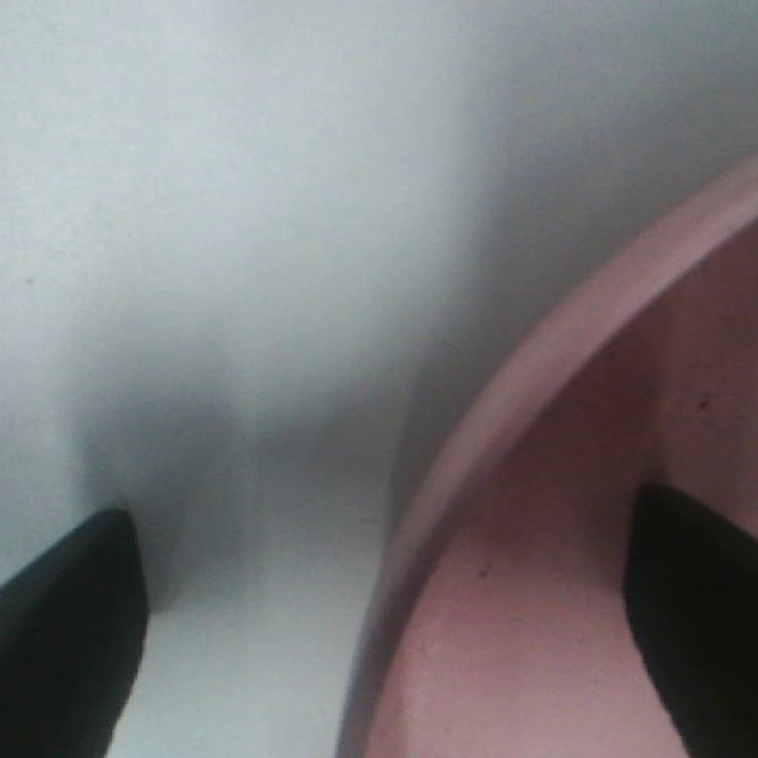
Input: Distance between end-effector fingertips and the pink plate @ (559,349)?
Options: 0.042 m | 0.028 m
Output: 0.042 m
